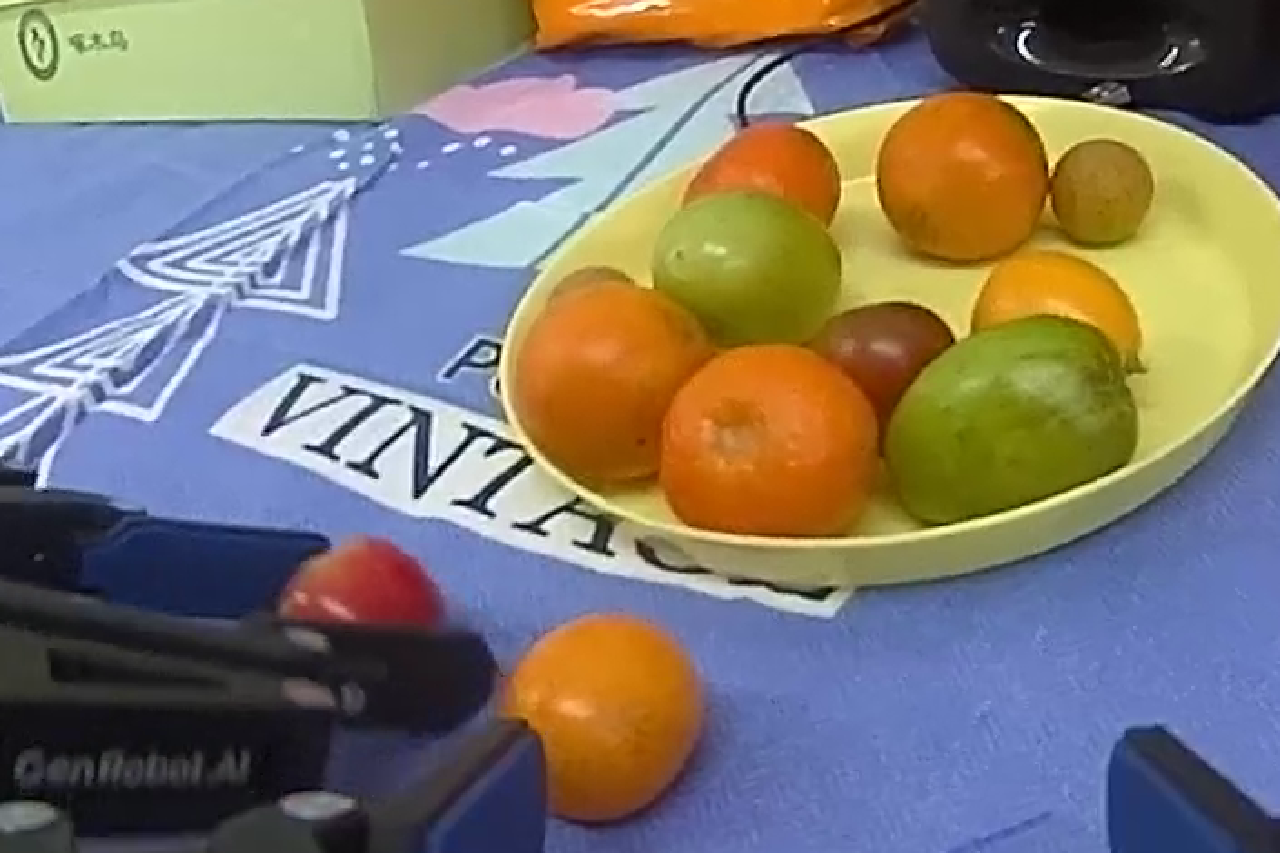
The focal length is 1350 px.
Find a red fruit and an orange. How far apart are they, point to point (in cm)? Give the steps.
Red fruit: pixel (364, 585), depth ≈ 23.0 cm
Orange: pixel (609, 717), depth ≈ 20.2 cm
Offset across the image ≈ 5.1 cm
Depth offset = 23.0 - 20.2 = 2.8 cm
Distance = √(offset across the image² + depth offset²) = √(5.1² + 2.8²) = 5.8 cm
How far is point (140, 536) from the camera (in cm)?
22.6
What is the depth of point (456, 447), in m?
0.307
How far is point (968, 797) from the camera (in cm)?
20.5
